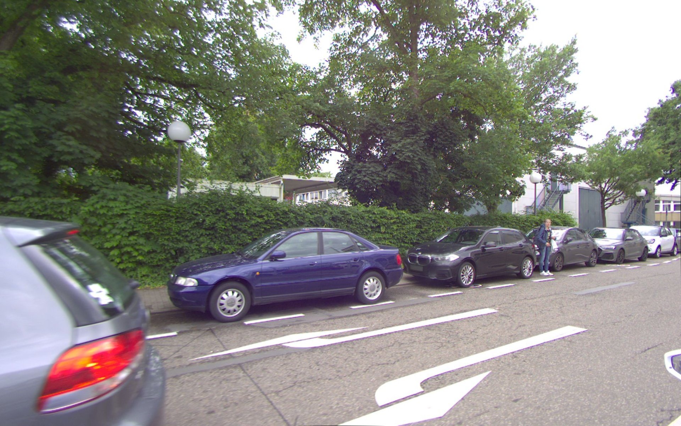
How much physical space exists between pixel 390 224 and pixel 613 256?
9599 millimetres

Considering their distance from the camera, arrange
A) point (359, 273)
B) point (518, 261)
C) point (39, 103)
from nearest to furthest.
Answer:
point (359, 273)
point (39, 103)
point (518, 261)

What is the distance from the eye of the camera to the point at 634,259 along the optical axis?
47.5ft

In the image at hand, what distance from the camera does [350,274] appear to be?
6431 mm

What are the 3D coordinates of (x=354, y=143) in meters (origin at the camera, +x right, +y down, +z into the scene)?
(0.52, -3.15, 15.95)

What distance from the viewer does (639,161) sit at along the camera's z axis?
985 inches

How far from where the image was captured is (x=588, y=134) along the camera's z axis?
20.8 metres

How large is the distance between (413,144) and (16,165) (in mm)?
10213

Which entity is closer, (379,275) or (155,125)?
(379,275)

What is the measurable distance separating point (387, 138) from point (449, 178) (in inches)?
287

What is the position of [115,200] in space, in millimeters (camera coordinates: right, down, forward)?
(-4924, -308, 7563)

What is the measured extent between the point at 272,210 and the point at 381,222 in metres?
3.97

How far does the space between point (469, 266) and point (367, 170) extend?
501 cm

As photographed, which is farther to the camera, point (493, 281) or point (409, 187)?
point (409, 187)

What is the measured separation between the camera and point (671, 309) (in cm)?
598

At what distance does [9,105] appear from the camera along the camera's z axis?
7225mm

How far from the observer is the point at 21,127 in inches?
284

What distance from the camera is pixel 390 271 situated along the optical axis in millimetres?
6877

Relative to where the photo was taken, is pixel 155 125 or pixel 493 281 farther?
pixel 155 125

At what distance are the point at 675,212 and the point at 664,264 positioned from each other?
2102 inches

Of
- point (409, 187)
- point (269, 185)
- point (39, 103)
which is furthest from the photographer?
point (269, 185)

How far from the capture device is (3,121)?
21.4 feet

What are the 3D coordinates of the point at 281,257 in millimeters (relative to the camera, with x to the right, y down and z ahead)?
(-1040, 680, 5845)
